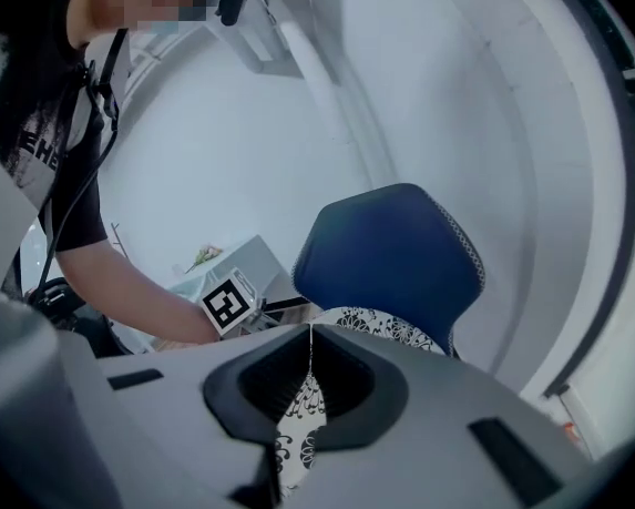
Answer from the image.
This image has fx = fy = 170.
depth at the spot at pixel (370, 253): 39.3 cm
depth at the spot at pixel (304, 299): 152.8 cm
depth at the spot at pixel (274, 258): 141.5 cm
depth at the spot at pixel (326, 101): 50.8 cm
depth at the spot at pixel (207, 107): 94.1 cm
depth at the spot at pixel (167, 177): 119.5 cm
